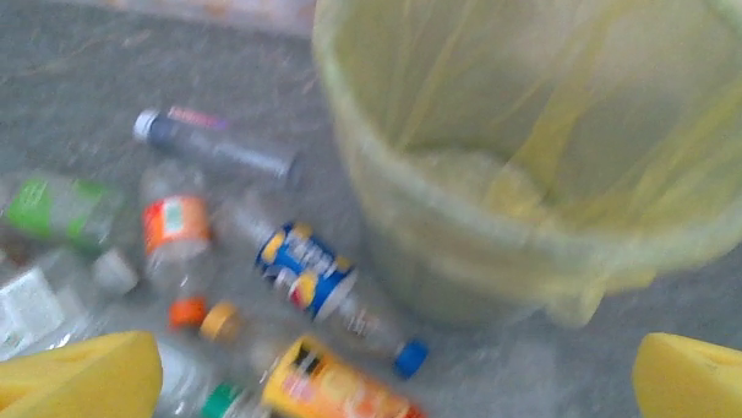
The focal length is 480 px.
Suppose the blue-labelled bottle located at (309, 275) was the goal and the gripper had been traveling to the right as the camera sees it. Has it stopped short or overshot?
overshot
If you slide a card upward over the picture from the bottom, which of the blue-labelled bottle located at (309, 275) or the orange bottle located at (349, 406) disappears sooner?
the orange bottle
